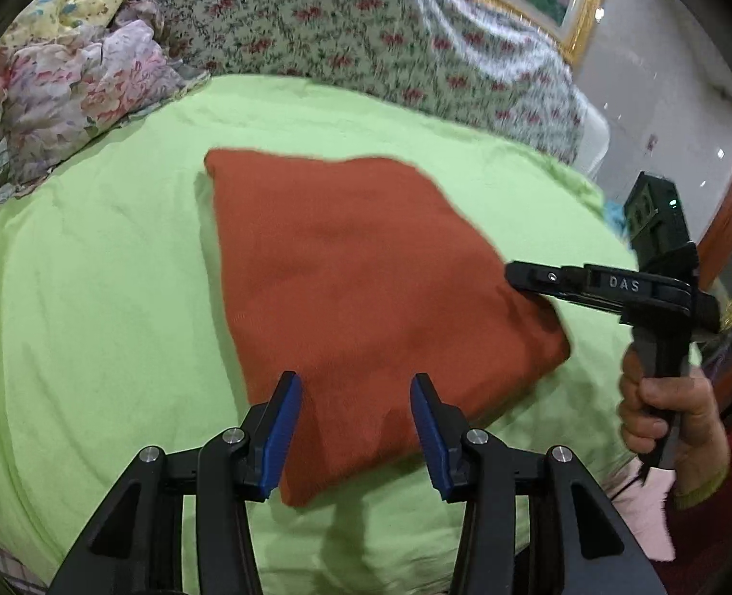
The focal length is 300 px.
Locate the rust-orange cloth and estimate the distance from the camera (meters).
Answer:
[362, 288], 0.177 meters

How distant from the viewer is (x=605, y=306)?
147 millimetres

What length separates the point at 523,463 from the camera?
0.066 metres

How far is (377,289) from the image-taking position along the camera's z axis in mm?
180

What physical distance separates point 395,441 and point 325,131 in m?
0.469

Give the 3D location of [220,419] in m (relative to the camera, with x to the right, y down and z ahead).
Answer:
(-0.077, 0.065, 0.134)

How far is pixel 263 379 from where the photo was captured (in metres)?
0.133

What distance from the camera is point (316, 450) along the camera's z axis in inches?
4.72

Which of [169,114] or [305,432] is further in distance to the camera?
[169,114]

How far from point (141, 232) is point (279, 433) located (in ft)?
0.728

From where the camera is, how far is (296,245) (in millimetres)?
181

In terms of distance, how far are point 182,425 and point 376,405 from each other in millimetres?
104

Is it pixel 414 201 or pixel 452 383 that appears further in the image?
pixel 414 201

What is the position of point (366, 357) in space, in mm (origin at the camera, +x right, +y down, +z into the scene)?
(1, 32, 154)

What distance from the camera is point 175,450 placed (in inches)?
4.47

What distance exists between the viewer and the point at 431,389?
4.10 inches

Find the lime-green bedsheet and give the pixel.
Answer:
(97, 317)

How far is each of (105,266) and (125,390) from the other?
0.109m

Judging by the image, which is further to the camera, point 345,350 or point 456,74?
point 456,74
